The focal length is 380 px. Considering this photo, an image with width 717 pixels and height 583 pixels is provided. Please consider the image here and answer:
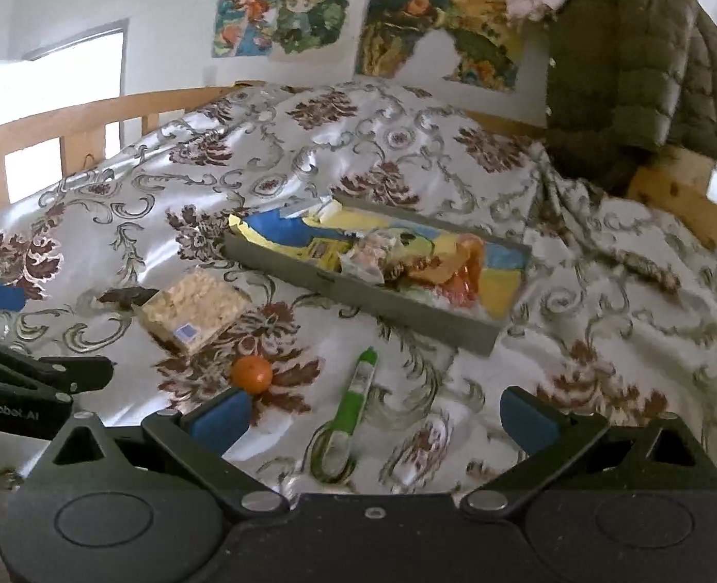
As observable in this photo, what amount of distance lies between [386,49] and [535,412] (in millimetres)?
1304

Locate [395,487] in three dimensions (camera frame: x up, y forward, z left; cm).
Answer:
(-12.2, 21.8, -2.2)

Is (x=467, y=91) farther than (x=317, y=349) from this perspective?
Yes

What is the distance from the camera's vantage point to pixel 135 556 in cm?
3.7

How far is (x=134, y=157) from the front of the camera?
1.898ft

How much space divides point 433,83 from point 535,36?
0.399 m

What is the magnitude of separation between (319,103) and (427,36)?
53.8cm

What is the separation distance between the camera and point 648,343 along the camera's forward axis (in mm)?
321

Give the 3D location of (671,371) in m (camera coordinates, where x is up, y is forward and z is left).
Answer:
(-0.078, 0.283, -0.308)

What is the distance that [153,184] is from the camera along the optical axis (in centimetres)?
52.8

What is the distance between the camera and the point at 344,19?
3.496 ft

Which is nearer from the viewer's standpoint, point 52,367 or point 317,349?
point 52,367

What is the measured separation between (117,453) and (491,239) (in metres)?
0.562

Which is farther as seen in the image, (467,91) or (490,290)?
(467,91)

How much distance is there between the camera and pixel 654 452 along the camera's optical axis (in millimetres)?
60

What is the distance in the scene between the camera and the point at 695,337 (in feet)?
0.914

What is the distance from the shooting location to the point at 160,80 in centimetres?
125.7
